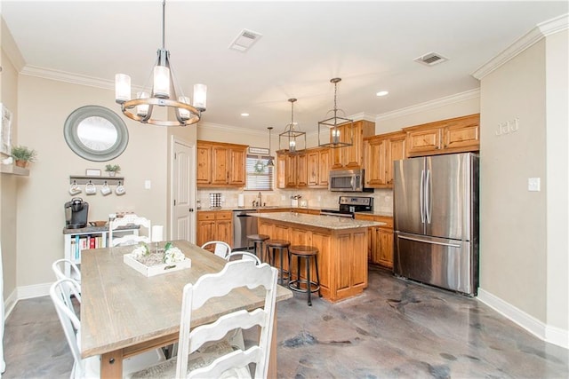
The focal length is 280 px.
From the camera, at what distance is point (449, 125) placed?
391 centimetres

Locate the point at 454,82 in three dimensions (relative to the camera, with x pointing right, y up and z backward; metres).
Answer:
(2.22, 1.40, -3.69)

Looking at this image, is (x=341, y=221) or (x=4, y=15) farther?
(x=341, y=221)

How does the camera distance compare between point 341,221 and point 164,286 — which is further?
point 341,221

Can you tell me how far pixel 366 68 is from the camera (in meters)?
3.30

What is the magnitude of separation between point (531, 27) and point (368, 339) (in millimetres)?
3048

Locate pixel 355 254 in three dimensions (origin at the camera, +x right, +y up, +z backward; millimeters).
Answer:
(861, -791, -3451)

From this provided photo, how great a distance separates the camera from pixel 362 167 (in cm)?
526

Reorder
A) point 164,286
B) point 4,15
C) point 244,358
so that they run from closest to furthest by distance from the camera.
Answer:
point 244,358 → point 164,286 → point 4,15

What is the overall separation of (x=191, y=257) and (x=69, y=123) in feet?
8.94

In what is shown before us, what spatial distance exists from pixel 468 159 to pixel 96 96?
4717 mm

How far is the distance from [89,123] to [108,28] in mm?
1593

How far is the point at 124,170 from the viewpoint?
386 centimetres

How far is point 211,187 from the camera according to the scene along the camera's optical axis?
6.16m

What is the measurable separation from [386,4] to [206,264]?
237 centimetres

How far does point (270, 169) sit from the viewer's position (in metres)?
7.16

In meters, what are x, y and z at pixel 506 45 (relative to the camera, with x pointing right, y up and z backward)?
(2.17, 1.41, -2.77)

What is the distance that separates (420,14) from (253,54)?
1.57 metres

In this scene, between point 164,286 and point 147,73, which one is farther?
point 147,73

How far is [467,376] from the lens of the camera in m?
1.94

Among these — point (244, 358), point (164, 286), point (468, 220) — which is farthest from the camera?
point (468, 220)

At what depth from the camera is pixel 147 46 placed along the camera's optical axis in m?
2.79

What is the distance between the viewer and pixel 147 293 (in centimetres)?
146
